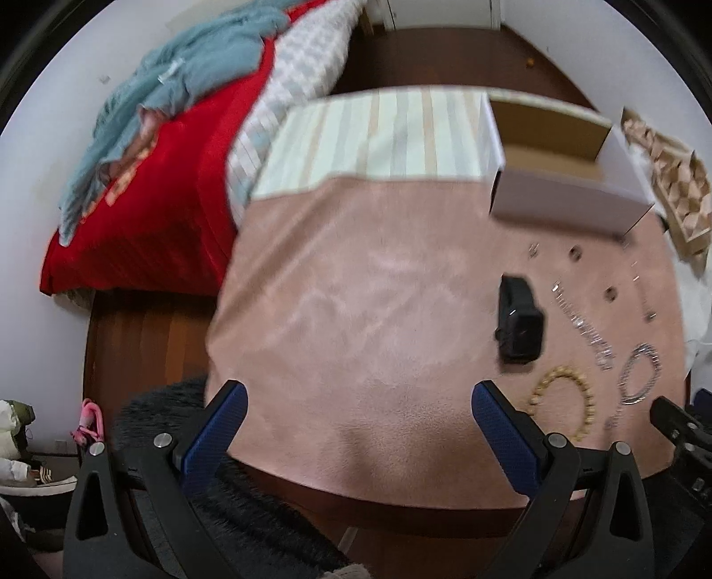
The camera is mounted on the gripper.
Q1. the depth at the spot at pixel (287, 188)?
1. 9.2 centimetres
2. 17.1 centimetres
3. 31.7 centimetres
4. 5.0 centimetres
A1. 3. 31.7 centimetres

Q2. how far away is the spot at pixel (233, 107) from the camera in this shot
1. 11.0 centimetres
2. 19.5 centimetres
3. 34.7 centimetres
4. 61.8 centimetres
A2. 3. 34.7 centimetres

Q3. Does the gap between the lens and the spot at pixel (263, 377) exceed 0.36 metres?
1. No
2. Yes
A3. 1. No

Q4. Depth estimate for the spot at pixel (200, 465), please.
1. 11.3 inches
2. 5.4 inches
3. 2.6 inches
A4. 3. 2.6 inches

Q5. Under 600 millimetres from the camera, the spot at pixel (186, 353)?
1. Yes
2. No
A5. 2. No

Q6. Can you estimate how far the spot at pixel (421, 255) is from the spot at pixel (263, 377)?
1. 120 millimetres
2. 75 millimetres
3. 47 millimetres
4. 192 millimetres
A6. 4. 192 millimetres

